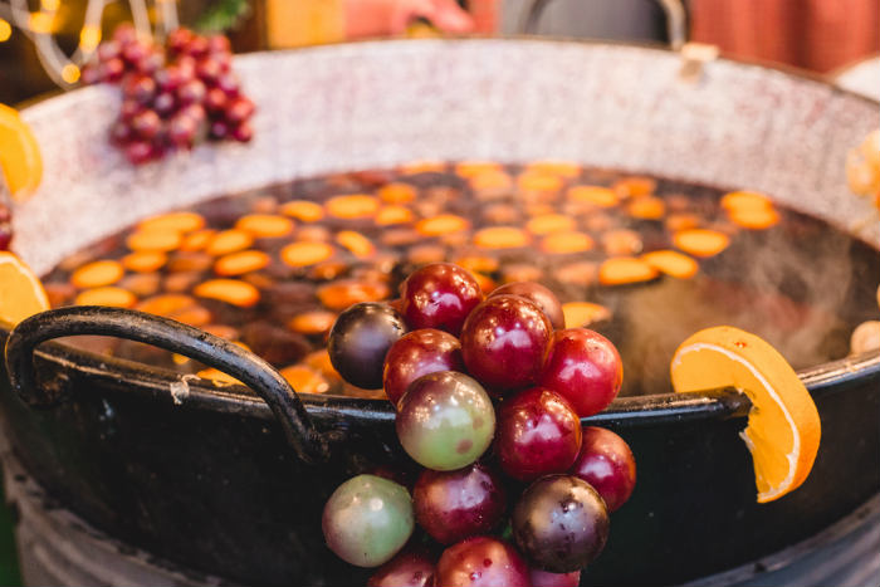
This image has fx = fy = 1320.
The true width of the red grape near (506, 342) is 2.9cm.
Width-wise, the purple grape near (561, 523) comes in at 3.1cm.
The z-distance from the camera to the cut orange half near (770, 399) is 47.7cm.
